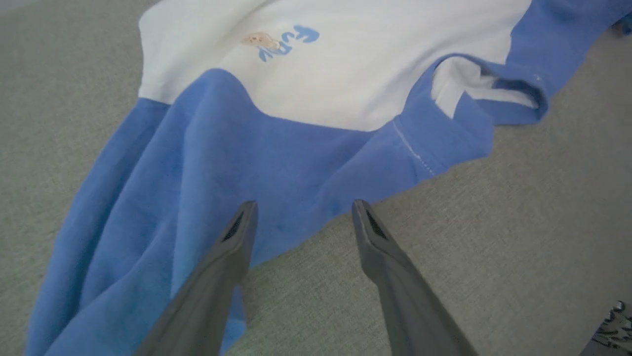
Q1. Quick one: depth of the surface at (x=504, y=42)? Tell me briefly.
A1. The range from the camera to the surface at (x=504, y=42) is 7.8 inches.

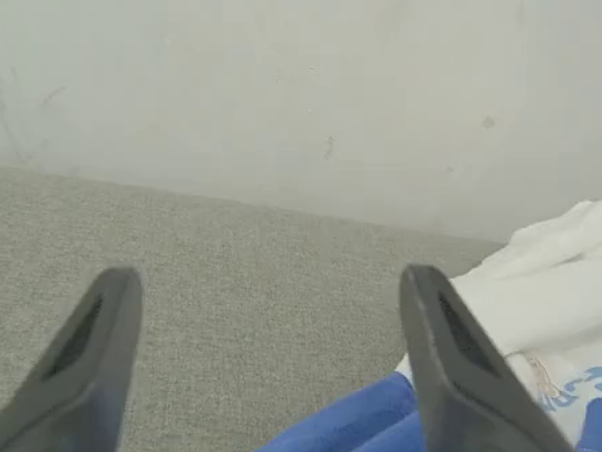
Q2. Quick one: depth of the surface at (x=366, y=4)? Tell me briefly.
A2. The range from the camera to the surface at (x=366, y=4) is 19.6 inches.

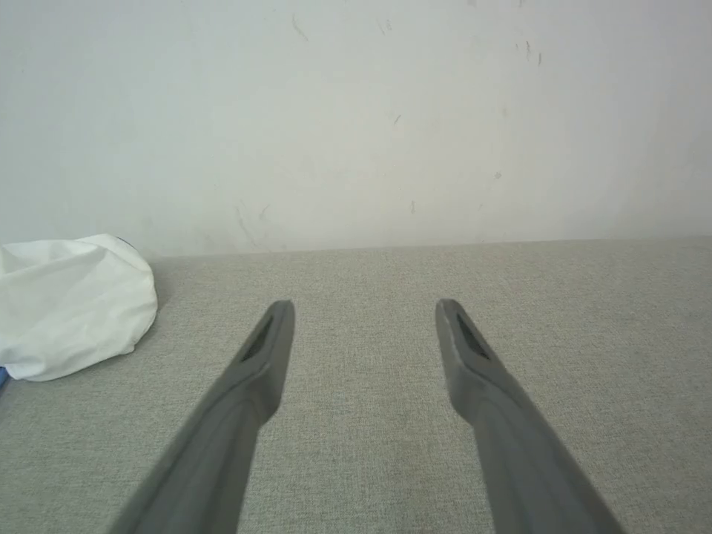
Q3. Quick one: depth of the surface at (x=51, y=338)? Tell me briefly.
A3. The range from the camera to the surface at (x=51, y=338) is 10.5 inches.

